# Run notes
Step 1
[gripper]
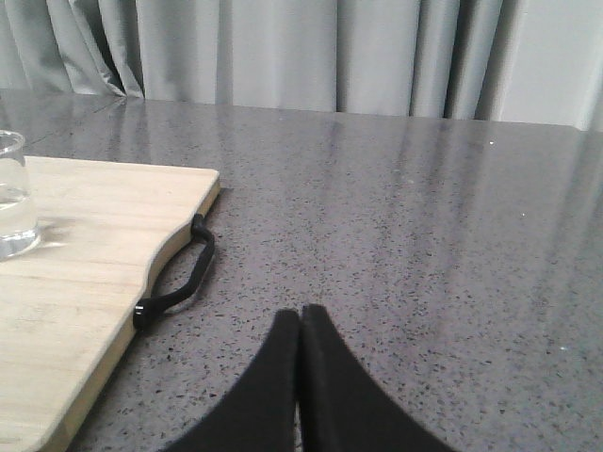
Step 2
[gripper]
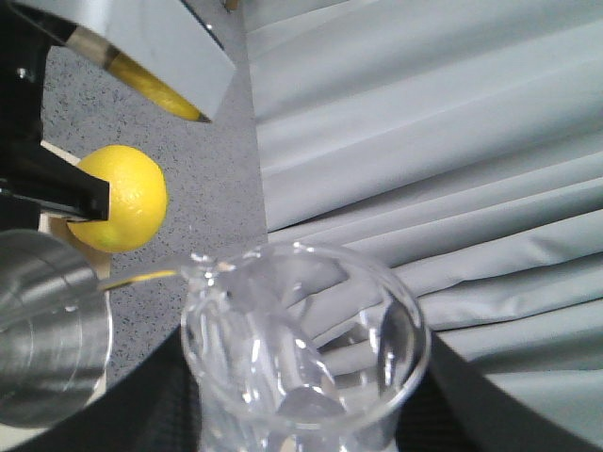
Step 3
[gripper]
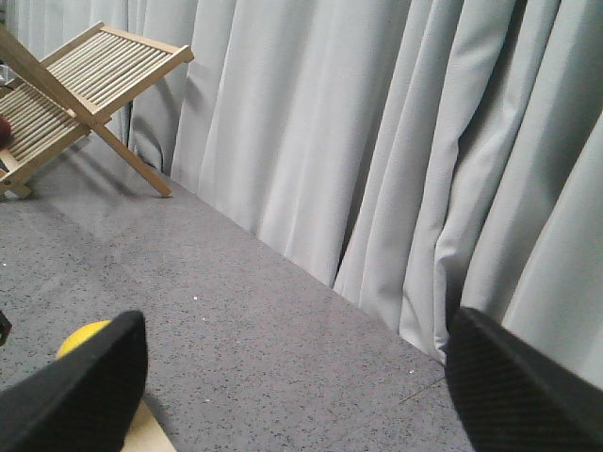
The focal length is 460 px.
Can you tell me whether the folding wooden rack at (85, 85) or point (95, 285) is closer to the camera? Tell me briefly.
Between the folding wooden rack at (85, 85) and point (95, 285), the lens is nearest to point (95, 285).
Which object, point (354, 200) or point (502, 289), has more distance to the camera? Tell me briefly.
Seen from the camera, of point (354, 200) and point (502, 289) the further one is point (354, 200).
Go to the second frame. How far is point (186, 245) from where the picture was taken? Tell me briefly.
Relative to the camera, point (186, 245) sits at a depth of 48.1 centimeters.
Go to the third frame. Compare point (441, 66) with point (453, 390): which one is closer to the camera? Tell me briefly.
Looking at point (441, 66) and point (453, 390), what sits nearer the lens is point (453, 390).
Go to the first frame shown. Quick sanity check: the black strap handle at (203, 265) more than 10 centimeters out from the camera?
Yes.
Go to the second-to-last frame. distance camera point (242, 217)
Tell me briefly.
From where the picture was taken, point (242, 217) is about 62.3 centimeters away.
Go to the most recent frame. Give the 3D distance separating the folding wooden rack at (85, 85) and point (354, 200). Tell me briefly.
Straight-line distance, the folding wooden rack at (85, 85) to point (354, 200): 56.5 centimeters.
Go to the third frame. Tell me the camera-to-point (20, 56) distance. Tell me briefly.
Relative to the camera, point (20, 56) sits at a depth of 65.8 centimeters.
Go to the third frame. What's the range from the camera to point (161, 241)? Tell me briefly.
Point (161, 241) sits 69.3 centimeters from the camera.
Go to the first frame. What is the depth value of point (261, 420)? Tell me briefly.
The distance between the lens and point (261, 420) is 6.8 centimeters.
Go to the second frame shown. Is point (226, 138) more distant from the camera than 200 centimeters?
No.
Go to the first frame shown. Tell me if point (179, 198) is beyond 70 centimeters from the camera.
No.
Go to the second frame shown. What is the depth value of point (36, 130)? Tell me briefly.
The camera sees point (36, 130) at a depth of 15.3 centimeters.
